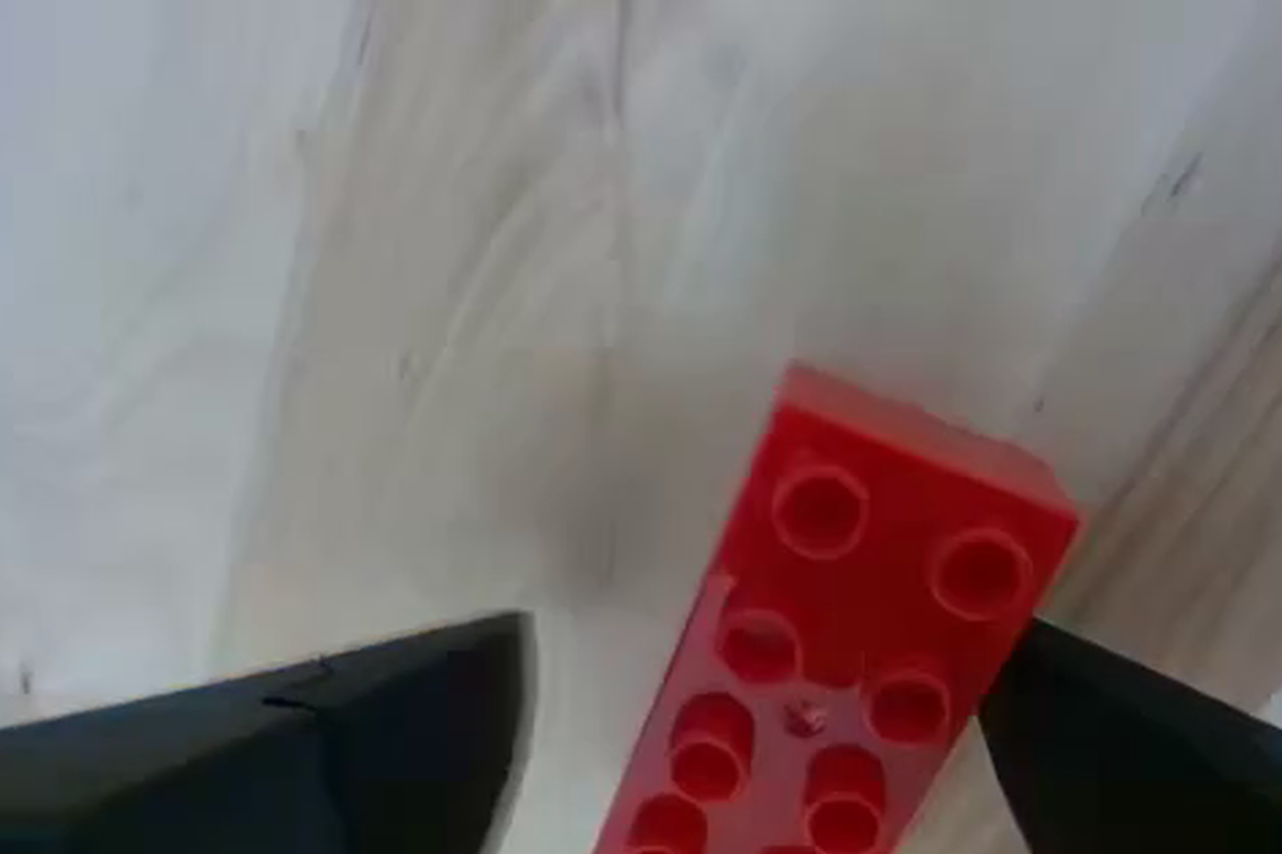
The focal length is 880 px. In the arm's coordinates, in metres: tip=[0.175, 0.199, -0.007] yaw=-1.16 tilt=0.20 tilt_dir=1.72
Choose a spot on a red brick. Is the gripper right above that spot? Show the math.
Red brick: at (841, 681)
Spot straight below the gripper: (754, 649)
Error right in the picture ~ 0.011 m
Error up in the picture ~ 0.006 m (as if seen from straight overhead; perspective puts the point's pixel below the landing spot)
Picture right, in the arm's axes = (cos(yaw), sin(yaw)) = (cos(-1.16), sin(-1.16)) = (0.399, -0.917)
Picture up, in the arm's axes = (-sin(yaw), cos(yaw)) = (0.917, 0.399)
Move = error right * picture right + error up * picture up = 0.011 * (0.399, -0.917) + 0.006 * (0.917, 0.399) = (0.010, -0.008) m
Goal = tip + move = (0.175, 0.199) + (0.010, -0.008) = (0.185, 0.191) m
Length of the move = sqrt(0.010**2 + (-0.008)**2) = 0.013 m
Lined up (within 0.02 m)? 0.013 < 0.02, so yes
